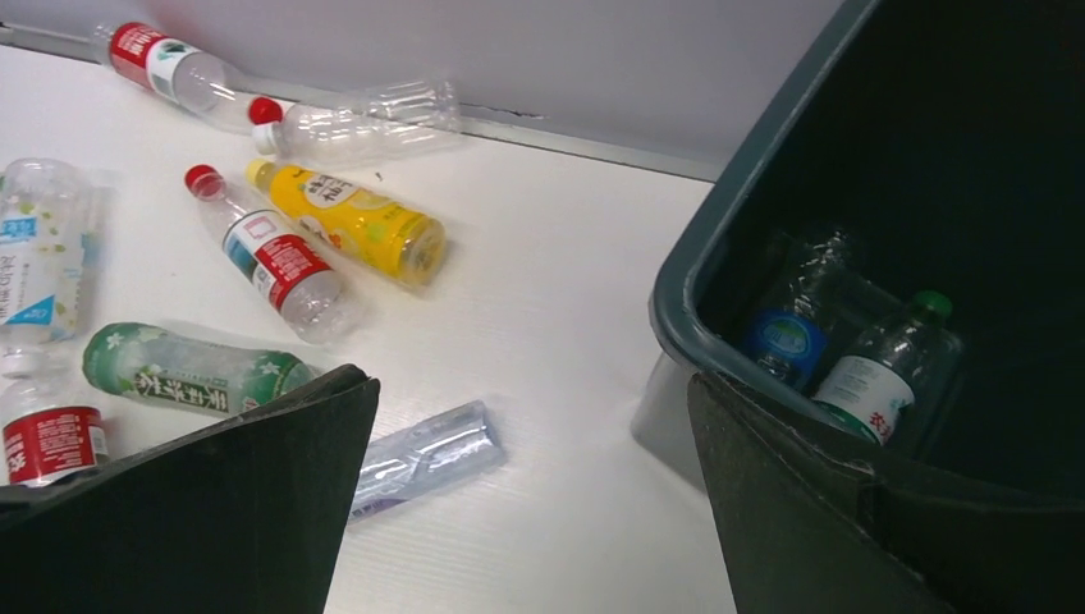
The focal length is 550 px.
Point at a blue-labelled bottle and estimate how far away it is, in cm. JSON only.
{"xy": [788, 331], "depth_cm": 45.3}
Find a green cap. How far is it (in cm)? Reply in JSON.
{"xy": [928, 299], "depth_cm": 49.0}
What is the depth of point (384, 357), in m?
0.518
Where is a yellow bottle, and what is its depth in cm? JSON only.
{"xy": [381, 233], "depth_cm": 48.5}
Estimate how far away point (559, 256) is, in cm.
55.1
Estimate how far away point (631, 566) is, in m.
0.457
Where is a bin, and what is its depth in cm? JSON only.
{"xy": [914, 143], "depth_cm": 39.7}
